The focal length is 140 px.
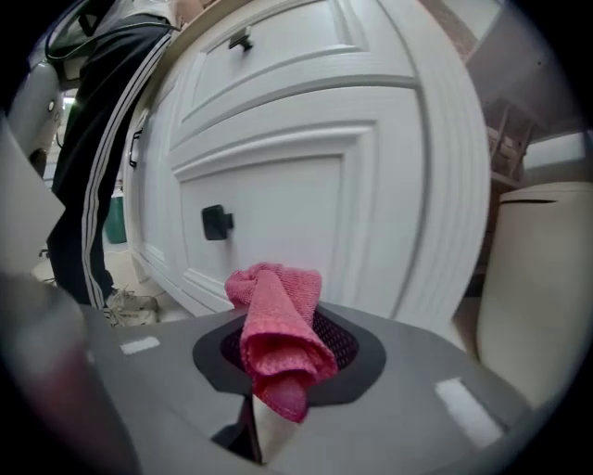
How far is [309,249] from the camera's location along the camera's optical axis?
10.6 cm

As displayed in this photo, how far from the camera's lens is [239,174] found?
11.4 cm

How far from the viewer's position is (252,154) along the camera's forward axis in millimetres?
102

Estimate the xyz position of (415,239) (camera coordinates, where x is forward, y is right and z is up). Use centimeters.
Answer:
(7.2, 7.5, -0.3)

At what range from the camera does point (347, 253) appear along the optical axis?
0.091 m

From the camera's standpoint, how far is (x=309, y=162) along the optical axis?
9.0 cm

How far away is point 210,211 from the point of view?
121 millimetres

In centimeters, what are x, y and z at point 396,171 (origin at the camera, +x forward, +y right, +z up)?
(6.8, 5.8, 3.7)

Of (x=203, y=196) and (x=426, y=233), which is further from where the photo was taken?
(x=203, y=196)

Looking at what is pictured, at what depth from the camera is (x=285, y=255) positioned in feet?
0.375

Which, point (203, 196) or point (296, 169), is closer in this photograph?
point (296, 169)

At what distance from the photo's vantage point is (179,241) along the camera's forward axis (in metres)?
0.174

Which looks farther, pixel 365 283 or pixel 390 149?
pixel 365 283

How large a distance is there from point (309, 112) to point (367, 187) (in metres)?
0.065

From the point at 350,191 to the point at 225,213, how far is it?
0.366 ft

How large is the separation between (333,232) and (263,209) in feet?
0.192

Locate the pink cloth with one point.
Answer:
(276, 327)

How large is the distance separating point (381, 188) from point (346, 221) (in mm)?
29
